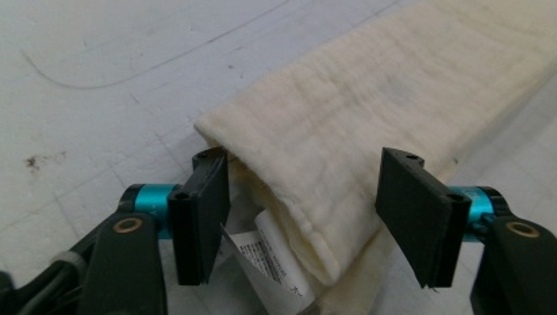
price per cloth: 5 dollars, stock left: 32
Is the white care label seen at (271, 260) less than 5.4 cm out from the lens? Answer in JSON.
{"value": false}
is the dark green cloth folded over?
the cloth is folded, but it's cream, not dark green.
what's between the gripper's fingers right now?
part of a folded cloth
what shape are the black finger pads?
roughly rectangular blocks
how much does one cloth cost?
one cloth costs 5 dollars.
